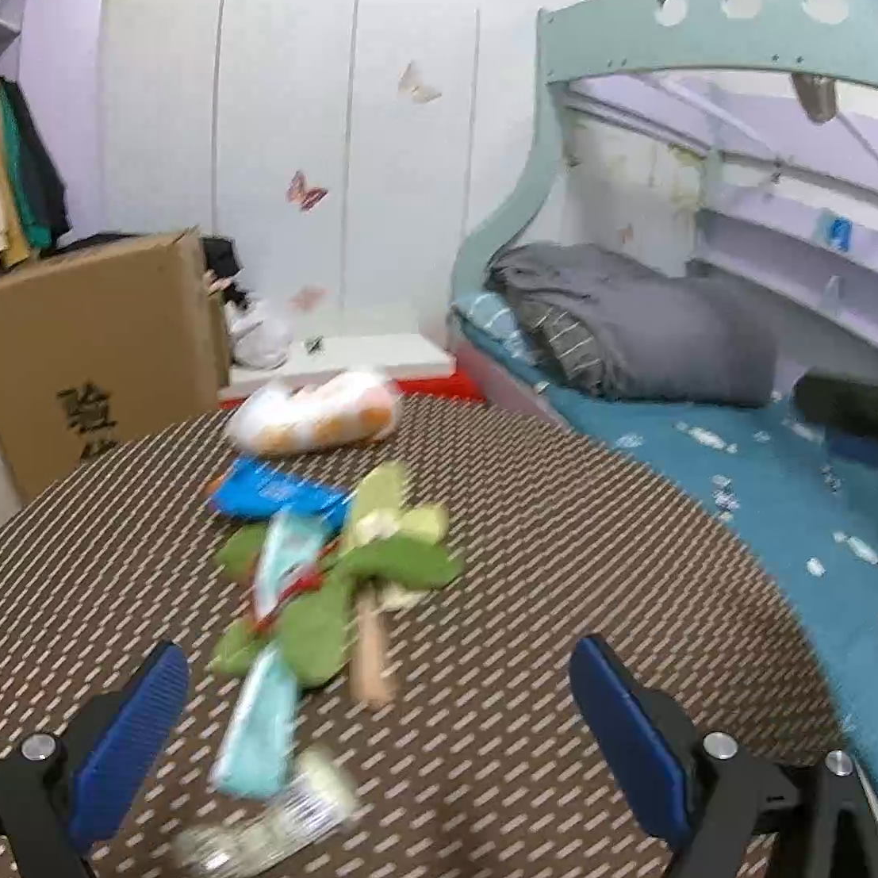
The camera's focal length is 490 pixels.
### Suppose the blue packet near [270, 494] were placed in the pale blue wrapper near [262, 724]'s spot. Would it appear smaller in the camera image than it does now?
no

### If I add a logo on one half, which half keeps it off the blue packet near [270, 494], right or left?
right

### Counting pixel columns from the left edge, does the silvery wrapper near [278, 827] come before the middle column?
yes

